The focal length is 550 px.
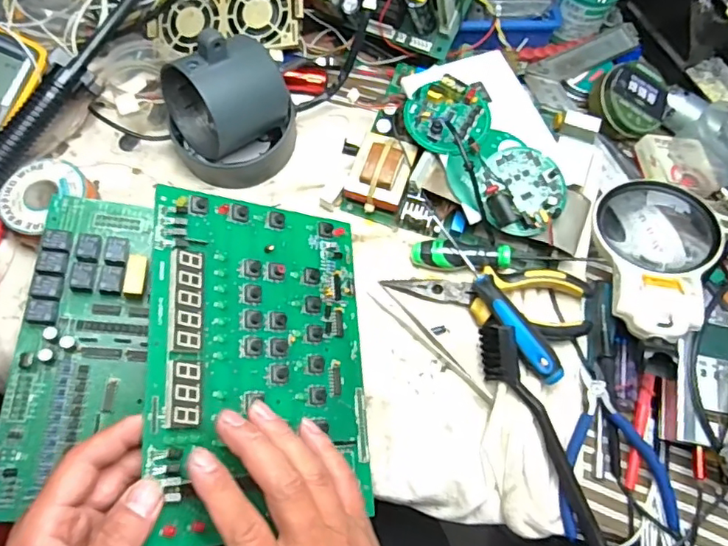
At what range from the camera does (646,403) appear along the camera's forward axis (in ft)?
1.42

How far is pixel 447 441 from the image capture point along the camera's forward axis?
0.41 meters

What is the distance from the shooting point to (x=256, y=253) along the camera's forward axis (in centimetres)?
39.0

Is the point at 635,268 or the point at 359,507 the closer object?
the point at 359,507

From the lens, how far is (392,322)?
0.45 meters

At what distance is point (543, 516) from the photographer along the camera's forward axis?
0.41 meters

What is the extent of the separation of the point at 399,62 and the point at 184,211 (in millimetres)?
267

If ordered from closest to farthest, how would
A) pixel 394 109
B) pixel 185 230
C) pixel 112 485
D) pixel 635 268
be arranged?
pixel 112 485
pixel 185 230
pixel 635 268
pixel 394 109

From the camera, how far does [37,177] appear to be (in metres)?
0.44

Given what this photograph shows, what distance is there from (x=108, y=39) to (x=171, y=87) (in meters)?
0.09

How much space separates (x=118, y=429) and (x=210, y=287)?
9.9 cm

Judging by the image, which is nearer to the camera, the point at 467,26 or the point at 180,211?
the point at 180,211

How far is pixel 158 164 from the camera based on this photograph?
484 millimetres

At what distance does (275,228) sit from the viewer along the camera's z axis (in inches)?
15.89

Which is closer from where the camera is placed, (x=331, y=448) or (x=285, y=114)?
(x=331, y=448)

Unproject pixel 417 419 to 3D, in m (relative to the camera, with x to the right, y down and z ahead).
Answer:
(0.039, 0.109, 0.421)

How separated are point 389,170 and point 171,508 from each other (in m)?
0.29

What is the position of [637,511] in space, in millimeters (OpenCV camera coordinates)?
(199, 173, 420)

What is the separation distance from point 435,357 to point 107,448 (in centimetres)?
23.9

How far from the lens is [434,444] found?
41.6 centimetres

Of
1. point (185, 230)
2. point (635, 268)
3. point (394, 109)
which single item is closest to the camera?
point (185, 230)

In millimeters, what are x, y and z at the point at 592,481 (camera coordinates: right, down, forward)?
(170, 154, 426)

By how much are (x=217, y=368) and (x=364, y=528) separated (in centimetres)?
12.9
